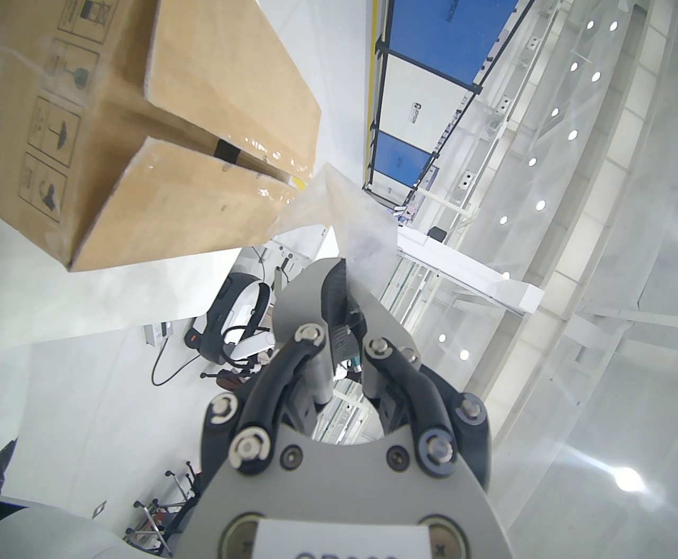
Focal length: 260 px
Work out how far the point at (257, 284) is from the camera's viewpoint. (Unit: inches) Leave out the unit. 80.6
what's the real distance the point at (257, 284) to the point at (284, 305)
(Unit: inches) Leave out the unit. 81.1
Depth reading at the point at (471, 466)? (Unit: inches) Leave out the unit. 2.4
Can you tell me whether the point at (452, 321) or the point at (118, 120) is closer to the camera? point at (118, 120)
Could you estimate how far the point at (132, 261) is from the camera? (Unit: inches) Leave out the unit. 8.1
